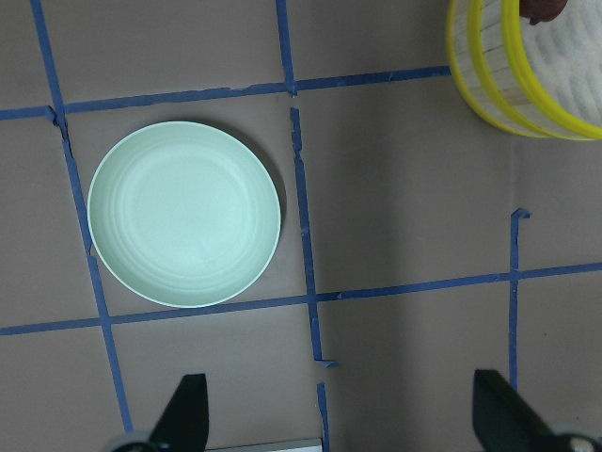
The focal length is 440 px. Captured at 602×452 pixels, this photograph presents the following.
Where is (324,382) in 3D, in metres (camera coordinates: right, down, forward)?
(0.027, 0.191, 0.539)

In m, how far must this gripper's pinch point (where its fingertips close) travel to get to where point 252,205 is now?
0.334

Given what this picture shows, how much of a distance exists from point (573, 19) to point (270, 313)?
0.411 meters

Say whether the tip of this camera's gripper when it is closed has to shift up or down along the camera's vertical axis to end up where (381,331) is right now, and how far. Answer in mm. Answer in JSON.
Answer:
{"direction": "down", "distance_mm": 68}

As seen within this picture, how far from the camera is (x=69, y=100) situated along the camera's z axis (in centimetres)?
44.9

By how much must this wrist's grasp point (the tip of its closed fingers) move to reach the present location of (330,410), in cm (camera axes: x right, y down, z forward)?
(2.2, 17.2, 38.8)

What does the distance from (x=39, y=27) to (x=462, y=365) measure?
60.0 centimetres

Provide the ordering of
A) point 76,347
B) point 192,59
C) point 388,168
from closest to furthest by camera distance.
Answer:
point 192,59 < point 388,168 < point 76,347

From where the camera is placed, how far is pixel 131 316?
0.507m

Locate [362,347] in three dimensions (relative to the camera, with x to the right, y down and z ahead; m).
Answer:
(0.072, 0.146, 0.530)

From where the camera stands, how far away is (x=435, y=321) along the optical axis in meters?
0.526

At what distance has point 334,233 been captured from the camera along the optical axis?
1.623 feet

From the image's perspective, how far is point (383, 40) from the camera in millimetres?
449

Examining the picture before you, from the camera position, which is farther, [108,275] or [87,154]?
[108,275]

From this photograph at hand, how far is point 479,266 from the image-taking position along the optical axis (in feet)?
1.679

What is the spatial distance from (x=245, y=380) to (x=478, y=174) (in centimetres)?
36.5

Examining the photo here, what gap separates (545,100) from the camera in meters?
0.350

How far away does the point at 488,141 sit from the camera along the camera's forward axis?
478mm

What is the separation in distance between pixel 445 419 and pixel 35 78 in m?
0.616

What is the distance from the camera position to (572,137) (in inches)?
14.75

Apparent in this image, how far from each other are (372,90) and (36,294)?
439 mm

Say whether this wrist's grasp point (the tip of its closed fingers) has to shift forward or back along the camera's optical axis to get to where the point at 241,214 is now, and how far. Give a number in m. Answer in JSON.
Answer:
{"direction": "forward", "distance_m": 0.320}

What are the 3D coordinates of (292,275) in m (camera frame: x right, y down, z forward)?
(-0.013, 0.055, 0.504)

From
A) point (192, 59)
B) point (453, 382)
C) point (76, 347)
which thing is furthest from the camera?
point (453, 382)

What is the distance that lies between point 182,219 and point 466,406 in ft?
1.382

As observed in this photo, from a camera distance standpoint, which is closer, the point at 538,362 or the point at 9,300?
the point at 9,300
